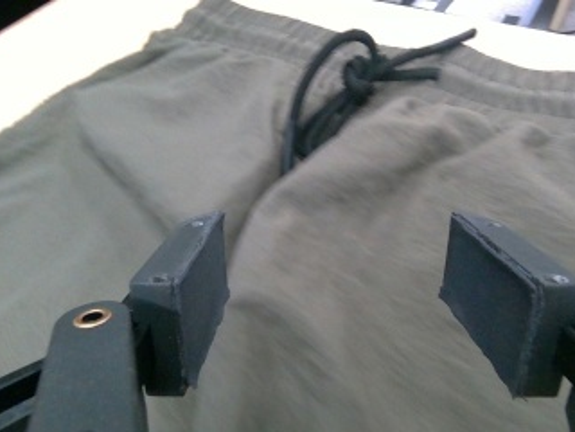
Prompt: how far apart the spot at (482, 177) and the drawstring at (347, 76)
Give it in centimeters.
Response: 10.2 cm

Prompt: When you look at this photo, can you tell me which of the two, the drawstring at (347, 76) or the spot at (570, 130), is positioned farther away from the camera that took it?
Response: the drawstring at (347, 76)

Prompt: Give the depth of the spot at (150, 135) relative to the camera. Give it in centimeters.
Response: 26.4 cm

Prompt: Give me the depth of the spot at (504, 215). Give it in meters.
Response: 0.175 m

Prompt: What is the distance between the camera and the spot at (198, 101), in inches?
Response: 10.8 in

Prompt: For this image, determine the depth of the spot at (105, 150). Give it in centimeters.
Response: 26.5 cm

